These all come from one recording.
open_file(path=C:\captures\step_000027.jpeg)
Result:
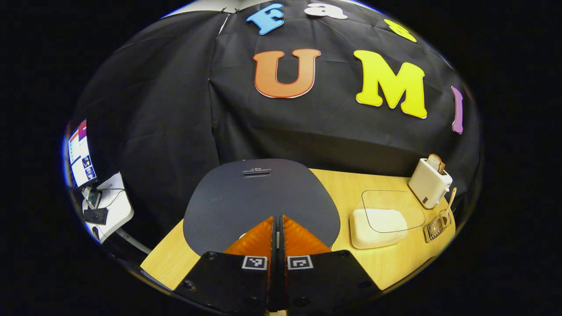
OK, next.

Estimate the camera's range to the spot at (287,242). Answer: Seen from the camera, the spot at (287,242) lies at a depth of 3.7 inches.
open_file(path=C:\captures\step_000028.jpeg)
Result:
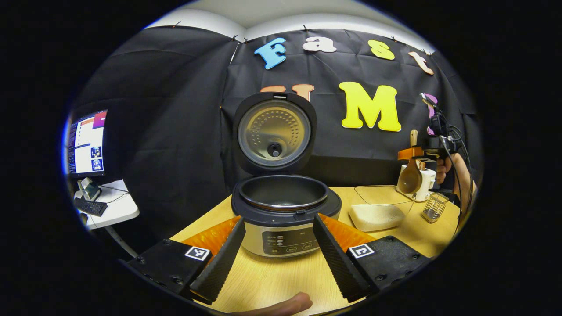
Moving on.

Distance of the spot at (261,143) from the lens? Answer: The camera sees the spot at (261,143) at a depth of 13.5 inches.
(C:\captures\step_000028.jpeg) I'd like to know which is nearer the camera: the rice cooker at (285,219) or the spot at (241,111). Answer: Of the rice cooker at (285,219) and the spot at (241,111), the lower depth value goes to the rice cooker at (285,219).
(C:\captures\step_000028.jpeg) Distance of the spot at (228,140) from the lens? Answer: The camera sees the spot at (228,140) at a depth of 31.2 inches.
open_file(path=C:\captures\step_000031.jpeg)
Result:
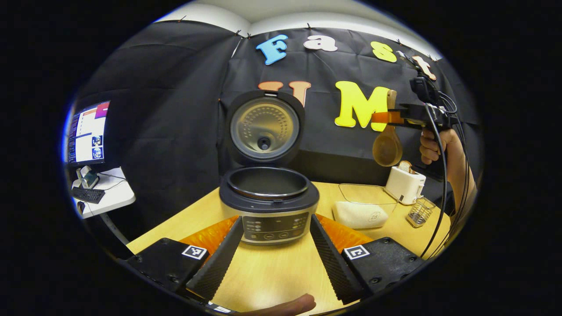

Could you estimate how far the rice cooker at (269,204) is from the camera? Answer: Relative to the camera, the rice cooker at (269,204) sits at a depth of 8.3 inches.
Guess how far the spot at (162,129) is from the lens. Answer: From where the picture was taken, the spot at (162,129) is about 20.5 inches away.
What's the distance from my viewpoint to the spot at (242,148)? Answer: Relative to the camera, the spot at (242,148) sits at a depth of 14.4 inches.
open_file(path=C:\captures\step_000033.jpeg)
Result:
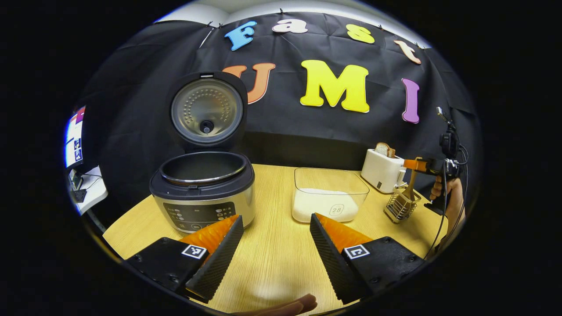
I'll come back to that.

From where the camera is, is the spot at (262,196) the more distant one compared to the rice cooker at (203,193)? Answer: yep
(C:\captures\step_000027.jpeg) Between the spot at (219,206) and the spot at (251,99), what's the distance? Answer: Measured point to point, the spot at (219,206) and the spot at (251,99) are 21.1 inches apart.
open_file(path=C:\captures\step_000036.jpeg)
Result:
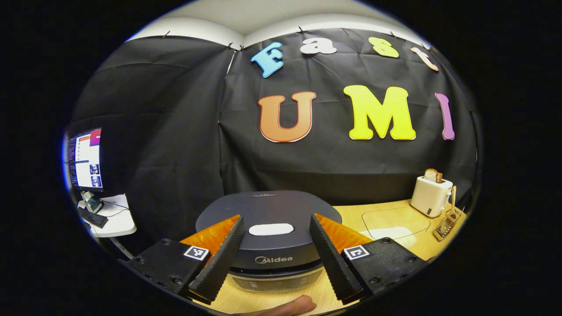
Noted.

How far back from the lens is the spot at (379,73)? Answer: The distance between the lens and the spot at (379,73) is 16.0 inches.
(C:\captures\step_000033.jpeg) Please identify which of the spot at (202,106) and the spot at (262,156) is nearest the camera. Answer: Of the spot at (202,106) and the spot at (262,156), the camera is closer to the spot at (202,106).
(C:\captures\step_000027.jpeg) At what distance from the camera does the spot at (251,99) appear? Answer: The spot at (251,99) sits 21.7 inches from the camera.
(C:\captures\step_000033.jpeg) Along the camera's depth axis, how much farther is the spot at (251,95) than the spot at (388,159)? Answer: From the viewpoint, the spot at (251,95) is farther than the spot at (388,159) by approximately 7.9 inches.
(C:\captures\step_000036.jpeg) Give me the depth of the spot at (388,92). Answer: Measured from the camera, the spot at (388,92) is 15.9 inches away.
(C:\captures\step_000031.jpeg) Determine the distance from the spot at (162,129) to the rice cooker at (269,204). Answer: Measured point to point, the spot at (162,129) and the rice cooker at (269,204) are 28.6 inches apart.
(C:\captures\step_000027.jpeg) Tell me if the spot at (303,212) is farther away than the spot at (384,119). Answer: nope
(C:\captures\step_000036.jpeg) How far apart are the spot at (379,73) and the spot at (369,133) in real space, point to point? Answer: The Euclidean distance from the spot at (379,73) to the spot at (369,133) measures 14.5 inches.
